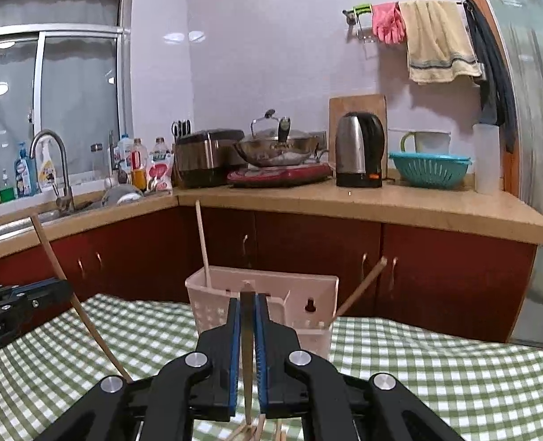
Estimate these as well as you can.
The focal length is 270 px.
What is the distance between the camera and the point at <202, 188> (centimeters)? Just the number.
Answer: 105.1
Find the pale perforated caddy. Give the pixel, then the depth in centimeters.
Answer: <311, 294>, 33.2 centimeters
